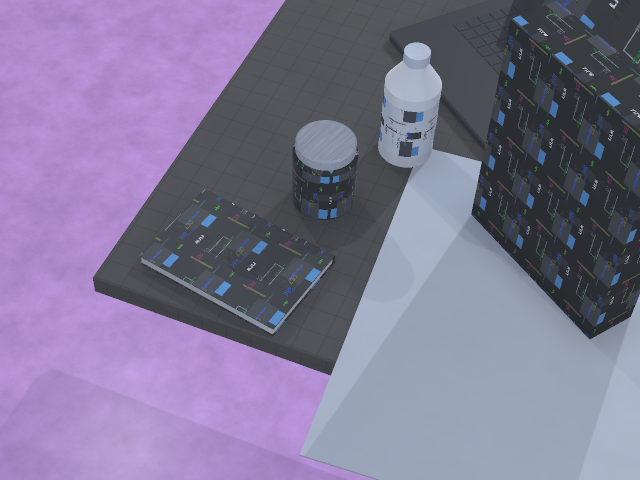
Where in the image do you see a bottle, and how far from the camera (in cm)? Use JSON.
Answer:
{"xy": [410, 109], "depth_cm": 130.1}

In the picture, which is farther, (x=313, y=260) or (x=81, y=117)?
(x=81, y=117)

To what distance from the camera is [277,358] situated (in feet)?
6.61

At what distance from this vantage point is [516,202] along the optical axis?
4.041ft

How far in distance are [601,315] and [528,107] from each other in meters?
0.23

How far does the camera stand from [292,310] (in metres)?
1.23

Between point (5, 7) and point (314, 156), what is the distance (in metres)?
1.61

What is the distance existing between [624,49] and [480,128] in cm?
21.9

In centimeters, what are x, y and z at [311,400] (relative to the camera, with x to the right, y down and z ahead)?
(-1.5, 27.4, 196.2)

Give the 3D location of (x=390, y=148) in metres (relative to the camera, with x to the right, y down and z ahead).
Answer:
(0.083, -0.108, 1.358)

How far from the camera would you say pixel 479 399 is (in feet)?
3.81

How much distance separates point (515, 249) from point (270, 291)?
27.7 centimetres

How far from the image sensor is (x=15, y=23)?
2.58m

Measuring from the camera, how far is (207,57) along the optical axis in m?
2.53

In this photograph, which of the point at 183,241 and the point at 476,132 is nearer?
the point at 183,241

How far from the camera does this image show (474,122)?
1.41 metres

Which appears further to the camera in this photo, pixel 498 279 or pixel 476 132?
pixel 476 132

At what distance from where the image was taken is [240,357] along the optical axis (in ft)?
6.61
